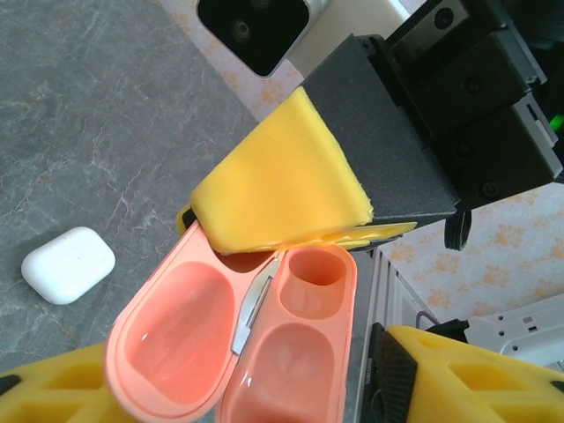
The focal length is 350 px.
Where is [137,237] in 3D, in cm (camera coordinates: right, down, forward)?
(-13.1, 2.4, 32.3)

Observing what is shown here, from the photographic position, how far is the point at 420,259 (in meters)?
0.73

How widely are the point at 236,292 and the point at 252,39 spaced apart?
0.11 m

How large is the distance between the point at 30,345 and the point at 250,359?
0.23 meters

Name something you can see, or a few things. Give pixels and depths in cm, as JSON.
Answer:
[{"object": "open salmon-pink charging case", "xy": [238, 344], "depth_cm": 6.4}]

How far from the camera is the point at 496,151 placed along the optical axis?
10.0 centimetres

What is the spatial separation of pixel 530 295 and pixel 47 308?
0.81 meters

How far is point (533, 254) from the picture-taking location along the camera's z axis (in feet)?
2.14

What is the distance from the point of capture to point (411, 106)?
0.360 feet

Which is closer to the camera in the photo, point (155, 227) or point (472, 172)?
point (472, 172)

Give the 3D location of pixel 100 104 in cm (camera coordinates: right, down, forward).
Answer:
(-19.3, -11.8, 37.5)

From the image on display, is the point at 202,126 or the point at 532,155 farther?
the point at 202,126

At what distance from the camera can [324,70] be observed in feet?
0.29

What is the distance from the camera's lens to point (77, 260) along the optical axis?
251mm

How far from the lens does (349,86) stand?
0.09 meters

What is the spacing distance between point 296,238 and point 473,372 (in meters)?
0.04

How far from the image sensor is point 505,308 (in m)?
0.71

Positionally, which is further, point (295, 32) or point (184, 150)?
point (184, 150)
